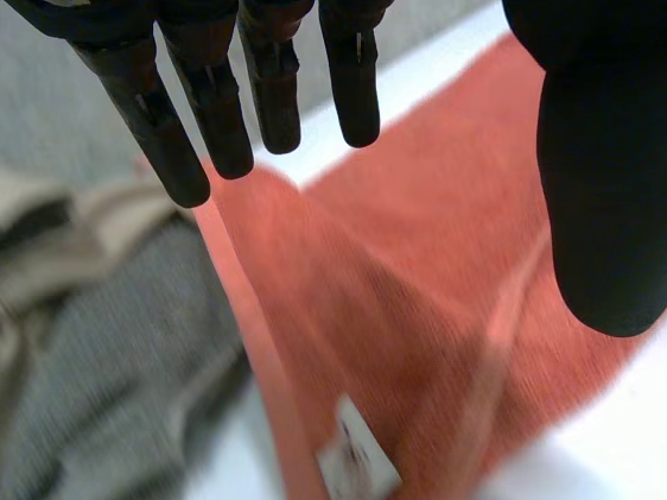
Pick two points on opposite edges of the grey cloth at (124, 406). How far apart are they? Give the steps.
True span ≈ 6.9 cm
Endpoints: (31, 373), (186, 429)
Apparent span = √((186 - 31)² + (429 - 373)²) = 165 px
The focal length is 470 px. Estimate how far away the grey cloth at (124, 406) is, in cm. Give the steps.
Distance from the camera = focal length × true span / apparent span = 470 × 6.9 / 165 = 19.7 cm
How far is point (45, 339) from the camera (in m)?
0.207
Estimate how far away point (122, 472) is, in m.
0.198
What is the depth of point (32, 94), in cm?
52.8
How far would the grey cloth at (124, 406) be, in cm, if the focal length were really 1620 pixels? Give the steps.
Distance from the camera = focal length × true span / apparent span = 1620 × 6.9 / 165 = 67.7 cm
